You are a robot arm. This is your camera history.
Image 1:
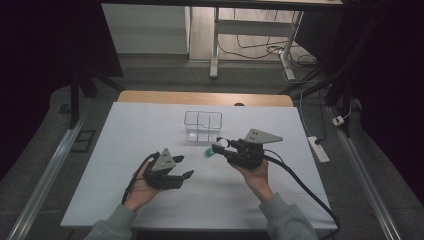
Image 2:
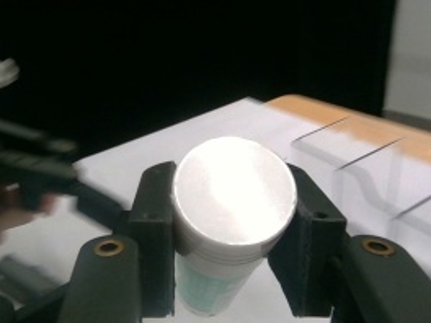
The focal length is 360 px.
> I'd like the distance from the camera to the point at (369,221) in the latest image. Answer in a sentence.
The point at (369,221) in the latest image sits 223 mm from the camera.
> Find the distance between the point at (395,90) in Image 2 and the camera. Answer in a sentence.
From where the picture was taken, the point at (395,90) in Image 2 is about 1795 mm away.
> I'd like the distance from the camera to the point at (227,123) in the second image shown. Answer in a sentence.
The point at (227,123) in the second image shown sits 562 mm from the camera.
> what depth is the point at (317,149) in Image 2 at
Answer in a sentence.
From the look of it, the point at (317,149) in Image 2 is 252 mm from the camera.
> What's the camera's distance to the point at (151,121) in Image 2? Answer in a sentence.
The point at (151,121) in Image 2 lies at roughly 1019 mm from the camera.
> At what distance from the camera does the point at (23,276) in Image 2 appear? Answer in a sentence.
The point at (23,276) in Image 2 lies at roughly 157 mm from the camera.
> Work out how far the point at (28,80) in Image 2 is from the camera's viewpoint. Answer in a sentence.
In camera coordinates, the point at (28,80) in Image 2 has a depth of 788 mm.
